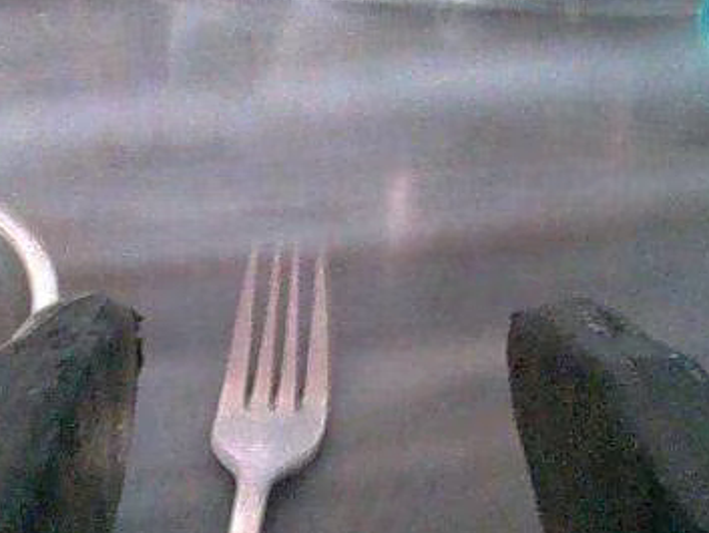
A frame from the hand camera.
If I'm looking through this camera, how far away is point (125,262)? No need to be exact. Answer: 0.23 m
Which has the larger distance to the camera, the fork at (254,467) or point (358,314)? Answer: point (358,314)
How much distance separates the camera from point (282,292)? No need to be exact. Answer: 0.22 m
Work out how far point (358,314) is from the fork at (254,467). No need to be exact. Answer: 0.06 m
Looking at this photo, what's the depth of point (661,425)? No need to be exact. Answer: 0.07 m
